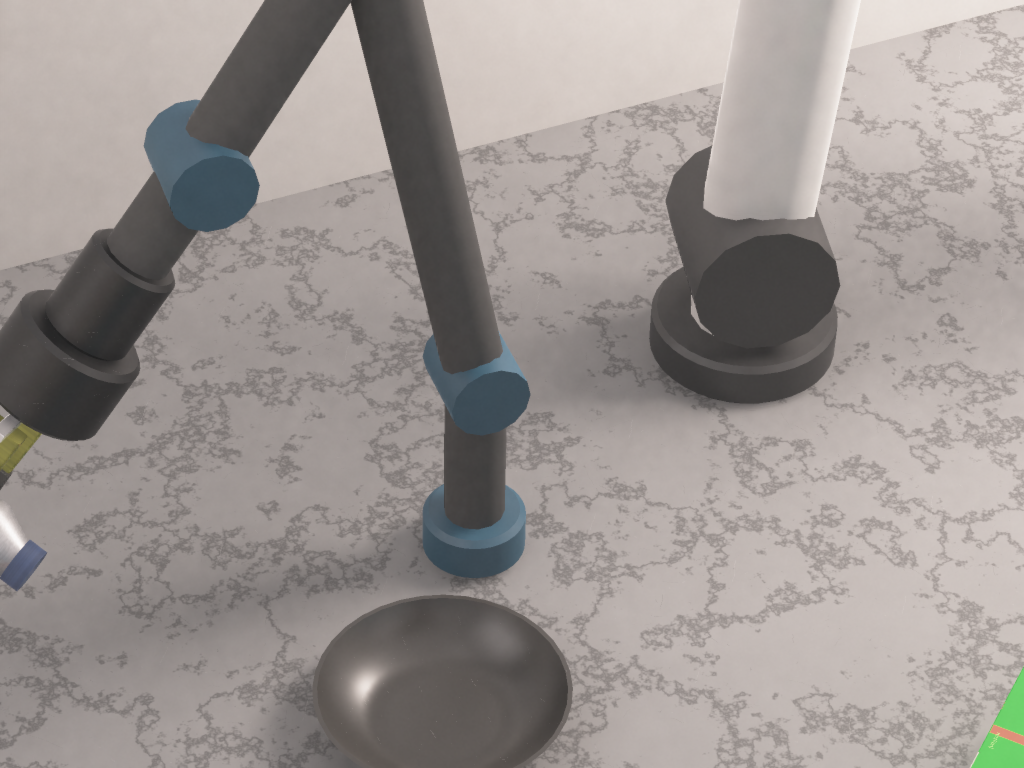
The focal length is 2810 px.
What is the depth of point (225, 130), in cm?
157.7
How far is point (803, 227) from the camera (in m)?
1.934
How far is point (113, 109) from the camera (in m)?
2.057
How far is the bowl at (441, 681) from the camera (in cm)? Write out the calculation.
Real span ≈ 16.1 cm
Edges: (313, 681), (571, 681)
Span in the image = 571 - 313 = 258 px
Depth = focal length × real span / span in the image = 2810 × 16.1 / 258 = 175.4 cm
